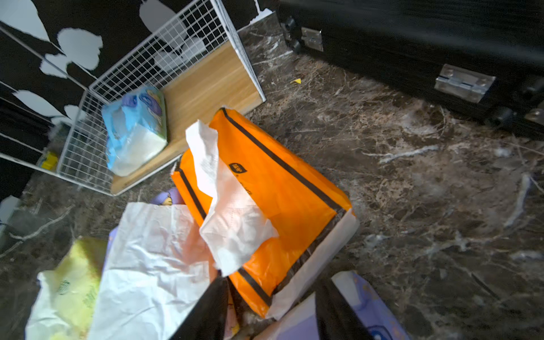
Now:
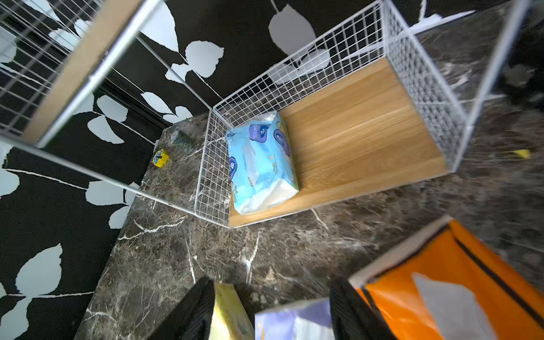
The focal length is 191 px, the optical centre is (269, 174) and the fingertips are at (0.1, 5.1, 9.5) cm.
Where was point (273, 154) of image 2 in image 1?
[139, 112]
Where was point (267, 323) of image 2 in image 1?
[114, 231]
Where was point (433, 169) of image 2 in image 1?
[252, 100]
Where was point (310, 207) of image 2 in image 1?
[178, 153]
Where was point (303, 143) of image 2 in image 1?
[176, 107]
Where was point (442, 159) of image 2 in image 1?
[257, 92]
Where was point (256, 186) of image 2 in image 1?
[121, 138]
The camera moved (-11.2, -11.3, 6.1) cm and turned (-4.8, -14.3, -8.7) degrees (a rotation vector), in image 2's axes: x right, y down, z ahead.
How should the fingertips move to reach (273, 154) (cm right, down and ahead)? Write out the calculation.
In image 1: (139, 112)
Lens distortion: small
With the camera's turn undone = (139, 112) rotated by (4.8, 14.3, 8.7) degrees = (207, 88)
Disparity in x = 207 − 273 = -66 px
Pixels from centre = 207 − 269 = -62 px
Depth = (focal length × move right − pixels from centre × move ahead) / disparity = (191 × (-11.2) − (-62) × 6.1) / (-66) = (-2139.2 − (-378.2)) / (-66) = -1761 / (-66) = 26.7 cm
Right of the camera ≈ 0.6 cm
Down from the camera ≈ -2.6 cm
Offset = (right, down, depth) − fingertips = (0.6, -2.6, 26.7) − (0.1, 5.1, 9.5) = (0.5, -7.7, 17.2) cm
Is that point where the fingertips would close? no
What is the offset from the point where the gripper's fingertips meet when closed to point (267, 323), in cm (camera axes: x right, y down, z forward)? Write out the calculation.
In image 1: (114, 231)
Lens distortion: small
With the camera's turn undone = (114, 231) rotated by (4.8, 14.3, 8.7) degrees = (178, 190)
Disparity in y = 190 − 323 = -133 px
Pixels from centre = 190 − 174 = 16 px
Depth = (focal length × move down − pixels from centre × move ahead) / disparity = (191 × (-11.3) − 16 × 6.1) / (-133) = (-2158.3 − 97.6) / (-133) = -2255.9 / (-133) = 17.0 cm
Right of the camera ≈ -0.2 cm
Down from the camera ≈ 12.4 cm
Offset = (right, down, depth) − fingertips = (-0.2, 12.4, 17.0) − (0.1, 5.1, 9.5) = (-0.3, 7.3, 7.5) cm
Is that point where the fingertips would close? no
